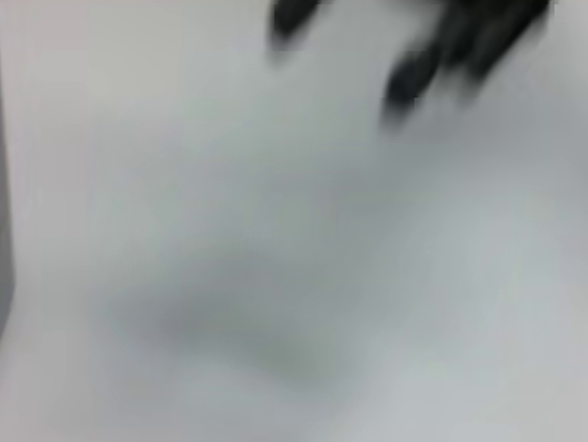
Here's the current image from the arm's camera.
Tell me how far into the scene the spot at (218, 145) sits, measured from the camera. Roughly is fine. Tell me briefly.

440 mm, roughly.

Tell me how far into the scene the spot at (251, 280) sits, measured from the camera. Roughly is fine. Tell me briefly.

398 mm, roughly.

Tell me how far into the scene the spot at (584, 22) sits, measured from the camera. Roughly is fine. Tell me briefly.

537 mm, roughly.

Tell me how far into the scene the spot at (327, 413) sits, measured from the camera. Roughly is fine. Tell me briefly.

366 mm, roughly.

